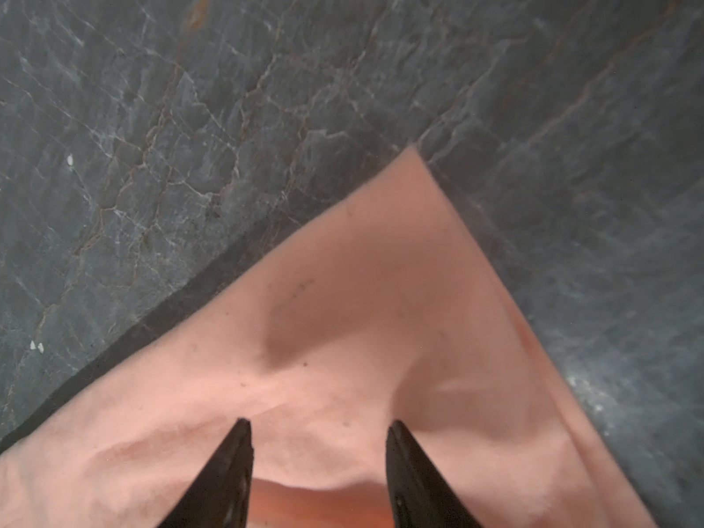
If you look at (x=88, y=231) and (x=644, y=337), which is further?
(x=88, y=231)

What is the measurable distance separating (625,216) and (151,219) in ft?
0.517

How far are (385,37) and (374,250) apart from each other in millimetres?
58

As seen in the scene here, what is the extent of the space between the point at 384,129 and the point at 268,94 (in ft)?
0.133

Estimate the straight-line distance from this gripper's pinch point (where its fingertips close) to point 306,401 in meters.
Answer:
0.021

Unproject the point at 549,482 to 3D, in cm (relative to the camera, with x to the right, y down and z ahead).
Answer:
(6.1, 6.4, 10.0)

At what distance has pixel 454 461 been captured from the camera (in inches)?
4.11

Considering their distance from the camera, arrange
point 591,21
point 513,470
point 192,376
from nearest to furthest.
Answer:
point 591,21 < point 513,470 < point 192,376

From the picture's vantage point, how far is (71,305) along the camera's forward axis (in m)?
0.138

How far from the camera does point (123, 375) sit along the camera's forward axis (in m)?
0.131

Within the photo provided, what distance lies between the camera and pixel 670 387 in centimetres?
8.9

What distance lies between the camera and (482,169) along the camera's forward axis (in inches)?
3.46

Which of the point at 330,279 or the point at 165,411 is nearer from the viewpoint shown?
the point at 330,279

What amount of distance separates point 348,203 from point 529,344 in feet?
0.223

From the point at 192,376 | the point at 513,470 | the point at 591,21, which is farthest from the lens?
the point at 192,376

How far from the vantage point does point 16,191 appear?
0.132 meters

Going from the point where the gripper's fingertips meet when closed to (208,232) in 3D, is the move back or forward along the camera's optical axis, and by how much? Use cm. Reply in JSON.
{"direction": "forward", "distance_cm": 1.8}

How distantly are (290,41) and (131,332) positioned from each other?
0.136m

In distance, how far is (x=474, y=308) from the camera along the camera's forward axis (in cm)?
9.5

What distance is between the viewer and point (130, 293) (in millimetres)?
127

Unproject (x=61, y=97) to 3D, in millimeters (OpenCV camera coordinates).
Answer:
(-126, -68, 115)

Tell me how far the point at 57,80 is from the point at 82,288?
0.089 m

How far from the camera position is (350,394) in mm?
108

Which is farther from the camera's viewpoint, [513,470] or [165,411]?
[165,411]

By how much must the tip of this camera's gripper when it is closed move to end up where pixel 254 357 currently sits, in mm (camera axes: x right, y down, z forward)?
(-27, -16, 19)

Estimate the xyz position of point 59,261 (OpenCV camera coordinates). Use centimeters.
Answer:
(-14.8, -0.2, 13.4)

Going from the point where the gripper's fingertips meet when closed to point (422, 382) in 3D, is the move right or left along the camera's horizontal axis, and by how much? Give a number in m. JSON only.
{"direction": "right", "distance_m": 0.035}
